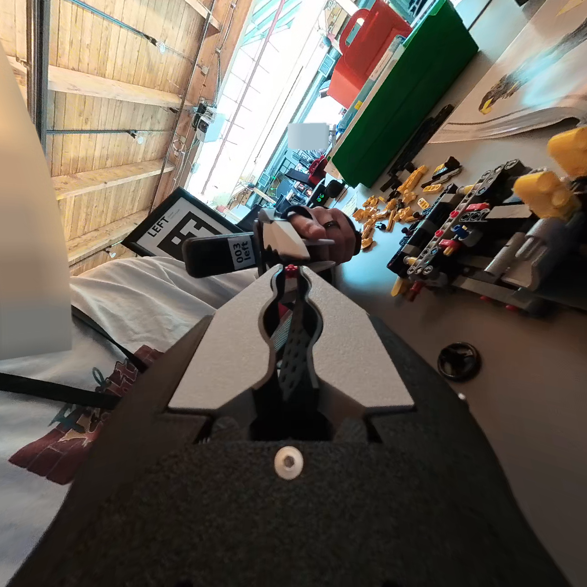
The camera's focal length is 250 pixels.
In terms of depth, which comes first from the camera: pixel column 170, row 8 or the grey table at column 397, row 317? grey table at column 397, row 317
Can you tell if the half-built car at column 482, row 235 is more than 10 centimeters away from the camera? Yes.
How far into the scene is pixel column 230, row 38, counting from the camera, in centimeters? 403.5
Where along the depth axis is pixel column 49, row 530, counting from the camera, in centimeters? 4.5
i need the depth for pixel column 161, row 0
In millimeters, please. 3060
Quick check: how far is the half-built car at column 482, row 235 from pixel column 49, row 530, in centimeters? 21.1
